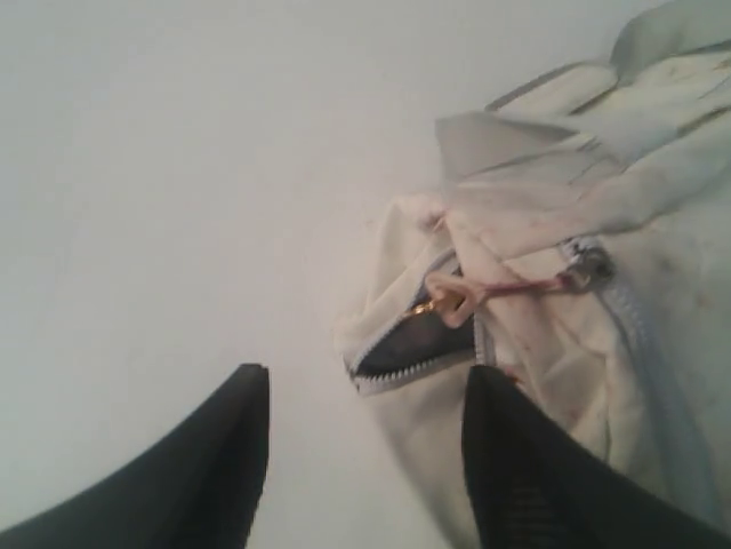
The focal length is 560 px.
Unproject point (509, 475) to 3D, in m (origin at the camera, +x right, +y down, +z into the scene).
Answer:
(0.024, 0.036, 0.091)

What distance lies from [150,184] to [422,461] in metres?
0.23

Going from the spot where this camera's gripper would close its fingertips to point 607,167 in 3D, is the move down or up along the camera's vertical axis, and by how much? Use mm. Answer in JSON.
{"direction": "up", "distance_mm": 66}

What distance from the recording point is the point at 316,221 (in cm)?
35.5

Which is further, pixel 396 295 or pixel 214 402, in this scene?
pixel 396 295

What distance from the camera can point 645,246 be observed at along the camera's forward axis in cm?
21.8

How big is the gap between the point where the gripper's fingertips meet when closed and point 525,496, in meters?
0.04

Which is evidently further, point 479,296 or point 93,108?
point 93,108

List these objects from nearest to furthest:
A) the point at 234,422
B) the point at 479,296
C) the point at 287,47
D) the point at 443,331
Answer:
the point at 234,422 → the point at 479,296 → the point at 443,331 → the point at 287,47

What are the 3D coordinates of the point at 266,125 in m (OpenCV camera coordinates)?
(-0.065, -0.083, 0.377)

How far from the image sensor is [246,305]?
0.33 m

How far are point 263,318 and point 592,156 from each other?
0.643 feet

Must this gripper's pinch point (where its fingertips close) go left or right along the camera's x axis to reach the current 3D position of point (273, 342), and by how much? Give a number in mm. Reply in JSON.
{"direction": "left", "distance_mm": 54}

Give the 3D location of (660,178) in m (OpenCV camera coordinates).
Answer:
(0.125, -0.030, 0.240)

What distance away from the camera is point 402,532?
0.967 feet

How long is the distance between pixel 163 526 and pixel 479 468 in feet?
0.21

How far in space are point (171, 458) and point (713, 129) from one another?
27.8 centimetres

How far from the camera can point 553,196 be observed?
0.734 feet

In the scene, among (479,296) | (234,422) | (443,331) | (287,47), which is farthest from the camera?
(287,47)

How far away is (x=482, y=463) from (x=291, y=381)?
223 mm

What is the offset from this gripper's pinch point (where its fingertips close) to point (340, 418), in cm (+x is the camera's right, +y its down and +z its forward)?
(-1.5, 6.2, 19.3)

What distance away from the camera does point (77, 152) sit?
0.35 meters

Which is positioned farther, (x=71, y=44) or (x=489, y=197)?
(x=71, y=44)

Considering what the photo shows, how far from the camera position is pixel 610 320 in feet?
0.65

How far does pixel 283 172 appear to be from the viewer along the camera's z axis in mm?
365

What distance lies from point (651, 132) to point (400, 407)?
0.597 feet

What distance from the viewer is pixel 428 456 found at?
0.981 feet
